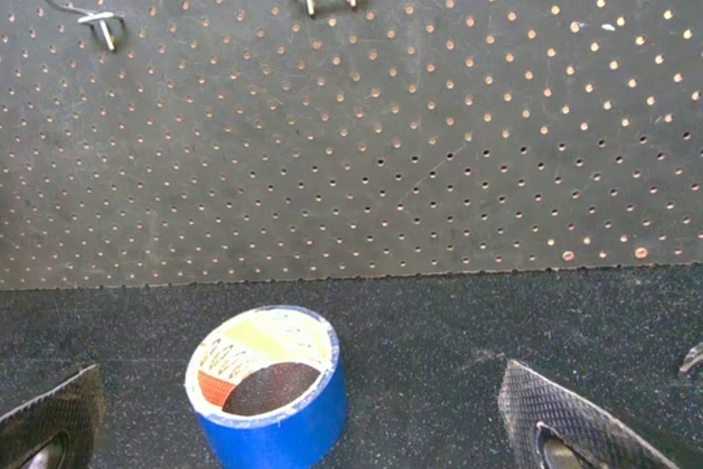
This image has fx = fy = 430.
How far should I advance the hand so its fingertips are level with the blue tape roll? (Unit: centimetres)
about 6.6 centimeters

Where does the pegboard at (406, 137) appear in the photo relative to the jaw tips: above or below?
above

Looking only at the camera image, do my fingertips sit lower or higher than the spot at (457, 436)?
higher

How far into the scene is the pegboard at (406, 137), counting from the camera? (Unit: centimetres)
about 31.4 centimeters

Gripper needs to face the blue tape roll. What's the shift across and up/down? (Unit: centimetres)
left 1.1 centimeters, then down 11.4 centimeters

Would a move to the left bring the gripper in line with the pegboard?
no

